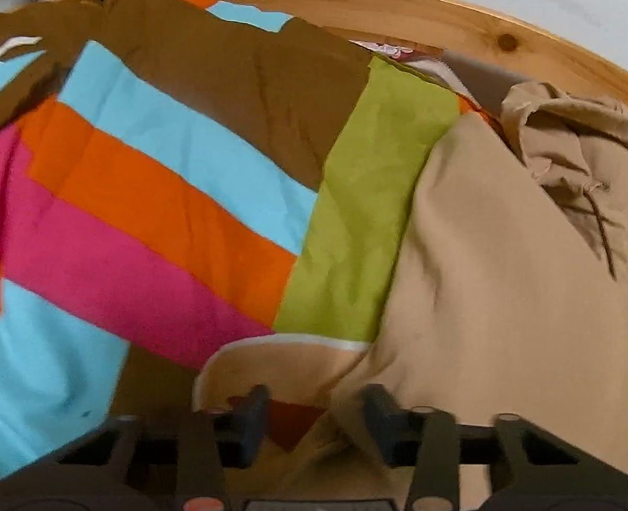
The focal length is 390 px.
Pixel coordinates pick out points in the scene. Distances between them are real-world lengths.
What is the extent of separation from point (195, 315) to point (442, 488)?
4.93 inches

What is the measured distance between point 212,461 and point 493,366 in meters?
0.146

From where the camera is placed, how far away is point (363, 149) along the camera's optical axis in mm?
236

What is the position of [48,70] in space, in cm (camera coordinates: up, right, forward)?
(10.3, -14.0, 15.3)

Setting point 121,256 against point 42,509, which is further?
point 121,256

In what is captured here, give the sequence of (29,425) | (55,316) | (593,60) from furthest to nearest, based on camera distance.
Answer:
(593,60), (55,316), (29,425)

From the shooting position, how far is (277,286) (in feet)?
0.615

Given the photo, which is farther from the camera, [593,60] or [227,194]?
[593,60]

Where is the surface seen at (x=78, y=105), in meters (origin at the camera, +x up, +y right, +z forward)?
(0.076, -0.113, 0.153)

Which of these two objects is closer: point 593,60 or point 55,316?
point 55,316

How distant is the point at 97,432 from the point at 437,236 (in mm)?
192

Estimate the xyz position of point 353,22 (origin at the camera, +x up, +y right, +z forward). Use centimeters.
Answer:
(22.7, 3.6, 32.7)

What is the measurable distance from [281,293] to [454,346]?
87 mm

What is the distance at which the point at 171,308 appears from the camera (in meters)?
0.152

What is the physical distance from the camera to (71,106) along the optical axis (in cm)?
15.1

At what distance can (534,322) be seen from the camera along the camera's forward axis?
18.2 centimetres

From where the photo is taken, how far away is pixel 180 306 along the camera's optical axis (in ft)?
0.509

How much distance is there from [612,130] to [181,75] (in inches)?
12.98

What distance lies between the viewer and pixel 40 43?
17.0cm

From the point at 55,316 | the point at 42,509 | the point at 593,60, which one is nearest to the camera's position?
the point at 42,509

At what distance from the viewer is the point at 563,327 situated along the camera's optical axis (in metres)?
0.185

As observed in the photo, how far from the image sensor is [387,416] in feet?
0.322

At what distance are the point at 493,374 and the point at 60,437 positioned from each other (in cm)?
18.6
